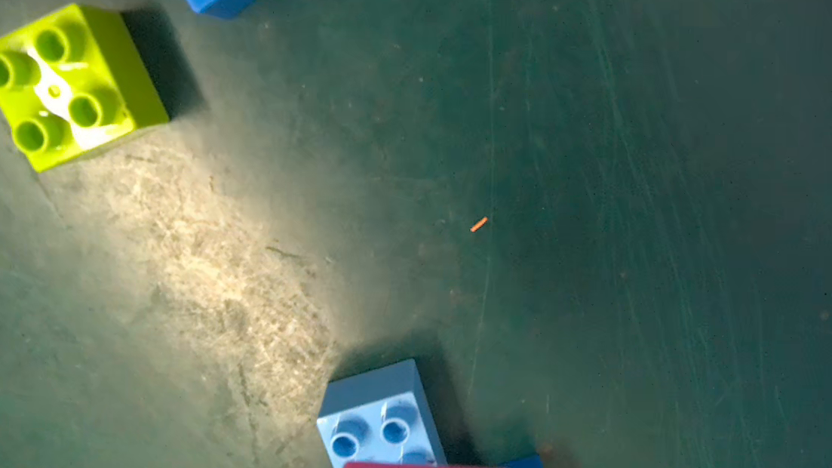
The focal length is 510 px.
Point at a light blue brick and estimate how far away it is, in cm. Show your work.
Position in the image: (376, 404)
Edges: (323, 443), (429, 411)
Size in pixels = √((429 - 323)² + (443 - 411)²) = 111 px
True size ≈ 3.3 cm
Distance = focal length × true size / size in pixels = 510 × 3.3 / 111 = 15.2 cm
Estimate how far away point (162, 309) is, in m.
0.167
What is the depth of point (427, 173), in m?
0.155
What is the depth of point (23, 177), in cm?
15.7
